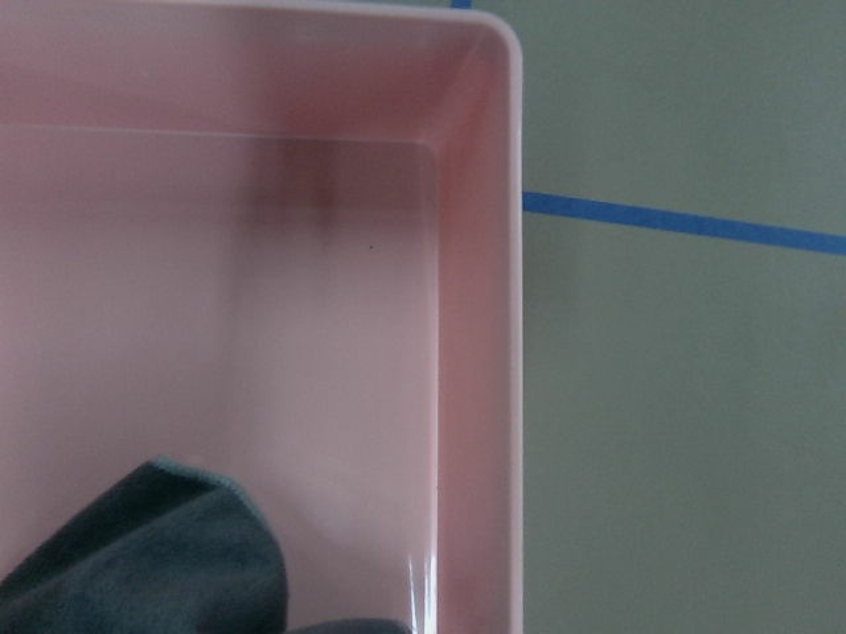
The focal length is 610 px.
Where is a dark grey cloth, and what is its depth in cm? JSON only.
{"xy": [172, 554], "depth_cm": 25.2}
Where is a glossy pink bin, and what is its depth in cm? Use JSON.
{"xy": [259, 197], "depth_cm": 28.4}
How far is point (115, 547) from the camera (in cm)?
24.8
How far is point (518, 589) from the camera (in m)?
0.196
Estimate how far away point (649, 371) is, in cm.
31.2
